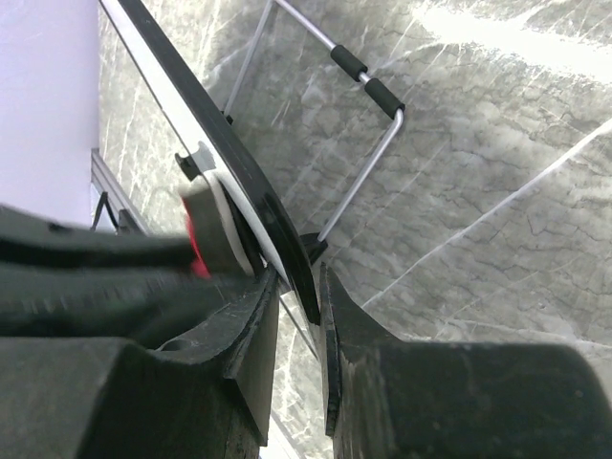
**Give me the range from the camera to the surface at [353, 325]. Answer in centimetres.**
8.6

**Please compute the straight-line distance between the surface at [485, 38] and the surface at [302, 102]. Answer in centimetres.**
13.1

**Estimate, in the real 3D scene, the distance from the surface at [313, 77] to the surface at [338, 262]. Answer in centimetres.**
13.0

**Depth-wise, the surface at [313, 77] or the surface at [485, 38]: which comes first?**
surface at [485, 38]

